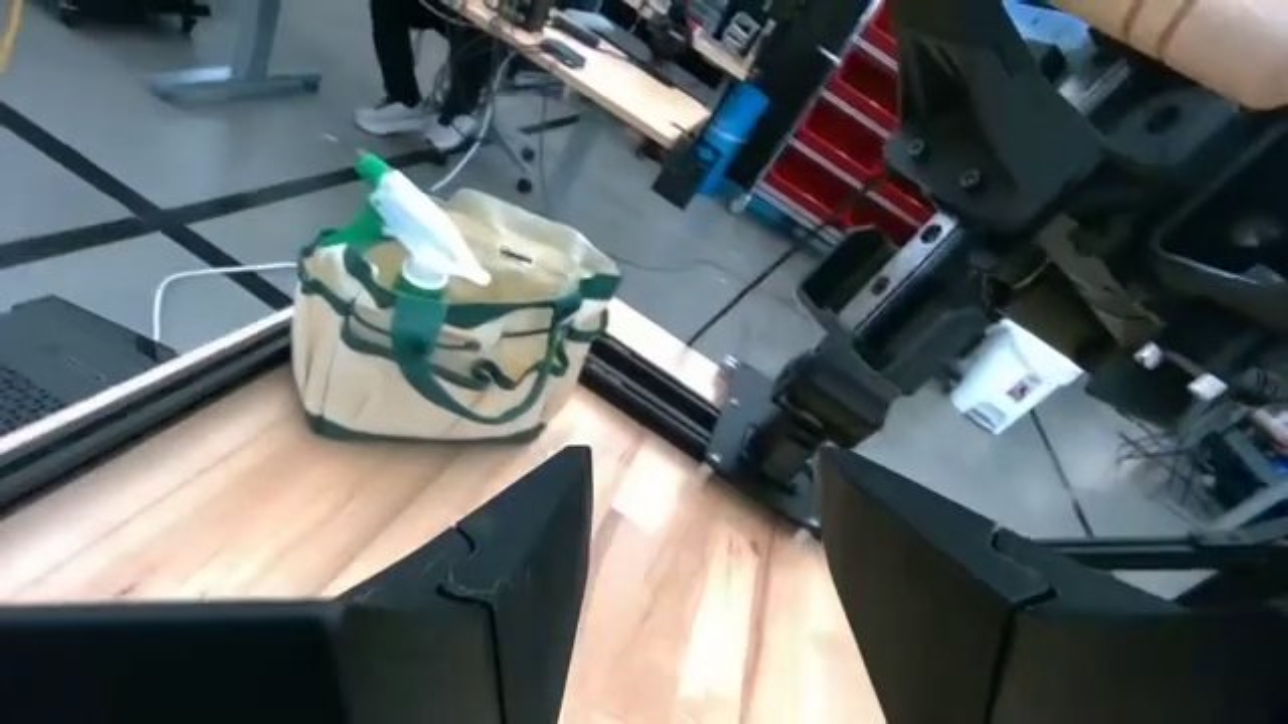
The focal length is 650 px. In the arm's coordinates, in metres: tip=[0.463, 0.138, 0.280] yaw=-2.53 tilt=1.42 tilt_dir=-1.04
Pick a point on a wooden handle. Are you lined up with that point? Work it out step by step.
Wooden handle: pixel (1218, 39)
Spot straight below the gripper: below the picture
Error right in the picture ≈ 0.047 m
Error up in the picture ≈ 0.041 m
Picture right, in the arm's axes = (cos(yaw), sin(yaw)) = (cos(-2.53), sin(-2.53)) = (-0.819, -0.574)
Picture up, in the arm's axes = (-sin(yaw), cos(yaw)) = (0.574, -0.819)
Move = error right * picture right + error up * picture up = 0.047 * (-0.819, -0.574) + 0.041 * (0.574, -0.819) = (-0.015, -0.061) m
Target = tip + move = (0.463, 0.138) + (-0.015, -0.061) = (0.448, 0.077) m
Length of the move = sqrt((-0.015)^2 + (-0.061)^2) = 0.063 m
Lined up (within 0.02 m)? 0.063 >= 0.02, so no
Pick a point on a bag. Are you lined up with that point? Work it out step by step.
Bag: pixel (423, 369)
Spot straight below the gripper: below the picture
Error right in the picture ≈ -0.065 m
Error up in the picture ≈ 0.205 m
Picture right, in the arm's axes = (cos(yaw), sin(yaw)) = (cos(-2.53), sin(-2.53)) = (-0.819, -0.574)
Picture up, in the arm's axes = (-sin(yaw), cos(yaw)) = (0.574, -0.819)
Move = error right * picture right + error up * picture up = -0.065 * (-0.819, -0.574) + 0.205 * (0.574, -0.819) = (0.171, -0.131) m
Target = tip + move = (0.463, 0.138) + (0.171, -0.131) = (0.634, 0.007) m
Length of the move = sqrt(0.171^2 + (-0.131)^2) = 0.215 m
Lined up (within 0.02 m)? 0.215 >= 0.02, so no
